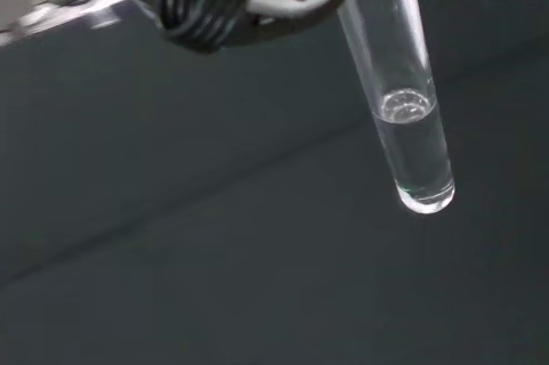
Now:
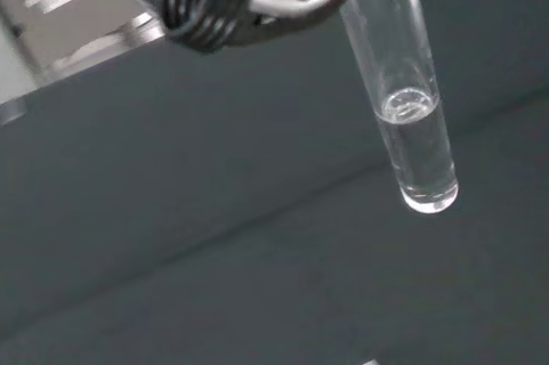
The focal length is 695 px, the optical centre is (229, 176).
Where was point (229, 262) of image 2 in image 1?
[83, 277]
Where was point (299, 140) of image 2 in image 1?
[164, 148]
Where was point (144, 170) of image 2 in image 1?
out of view
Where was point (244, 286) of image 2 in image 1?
[96, 302]
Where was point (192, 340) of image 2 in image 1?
[35, 361]
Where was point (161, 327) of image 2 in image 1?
[3, 348]
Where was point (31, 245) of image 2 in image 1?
out of view
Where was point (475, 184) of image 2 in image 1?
[332, 194]
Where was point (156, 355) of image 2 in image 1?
out of view
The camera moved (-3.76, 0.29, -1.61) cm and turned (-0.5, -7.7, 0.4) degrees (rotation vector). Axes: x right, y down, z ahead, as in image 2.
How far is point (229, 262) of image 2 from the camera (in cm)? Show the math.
Same point in image 1: (83, 277)
Lens distortion: small
With the camera's turn undone = (83, 277) rotated by (0.5, 7.7, -0.4) degrees = (179, 270)
Shift in x = 179 - 229 = -50 px
Pixels from centre = 179 - 229 = -50 px
Depth = (focal length * move right - pixels from centre * move ahead) / shift = (695 * (-3.76) - (-50) * (-1.61)) / (-50) = (-2613.2 - 80.5) / (-50) = -2693.7 / (-50) = 53.9 cm
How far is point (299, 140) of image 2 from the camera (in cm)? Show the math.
Same point in image 1: (164, 148)
Lens distortion: small
With the camera's turn undone = (164, 148) rotated by (0.5, 7.7, -0.4) degrees = (257, 142)
Shift in x = 257 - 299 = -42 px
Pixels from centre = 257 - 229 = 28 px
Depth = (focal length * move right - pixels from centre * move ahead) / shift = (695 * (-3.76) - 28 * (-1.61)) / (-42) = (-2613.2 - (-45.08)) / (-42) = -2568.12 / (-42) = 61.1 cm
